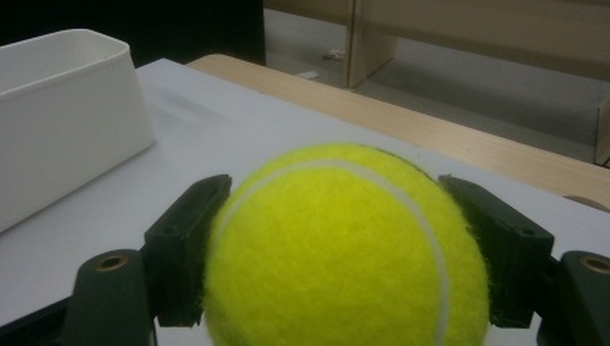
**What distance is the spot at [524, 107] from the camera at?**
168.9 cm

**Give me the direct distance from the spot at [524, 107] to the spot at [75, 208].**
203.6 cm

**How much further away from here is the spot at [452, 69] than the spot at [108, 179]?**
173.6 cm

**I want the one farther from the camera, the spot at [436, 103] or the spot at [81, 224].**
The spot at [436, 103]

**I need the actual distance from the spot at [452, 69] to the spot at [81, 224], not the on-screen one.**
222.4 cm

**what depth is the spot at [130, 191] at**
26.9 cm

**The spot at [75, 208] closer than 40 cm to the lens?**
Yes

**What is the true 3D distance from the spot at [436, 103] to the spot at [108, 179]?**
173.2 cm

